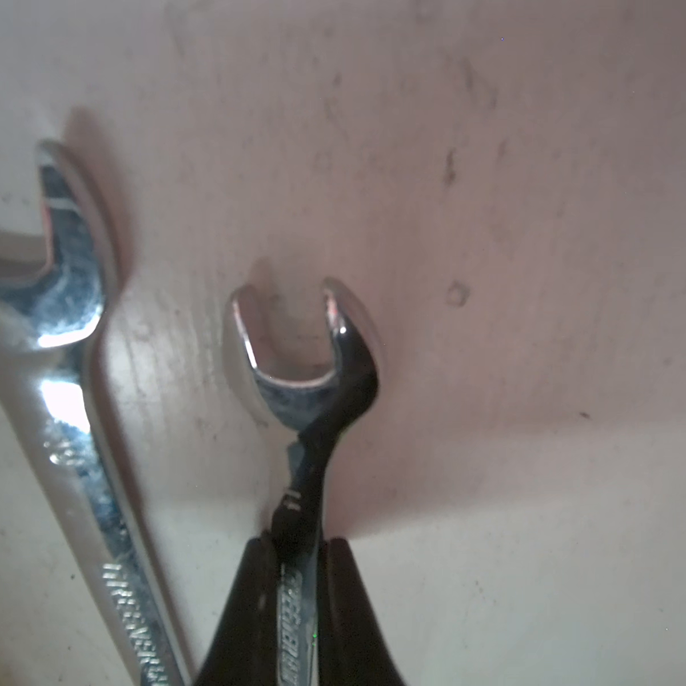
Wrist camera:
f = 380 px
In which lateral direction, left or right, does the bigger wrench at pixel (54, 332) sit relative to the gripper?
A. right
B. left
B
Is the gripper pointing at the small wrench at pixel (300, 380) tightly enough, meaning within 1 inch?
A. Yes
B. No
B
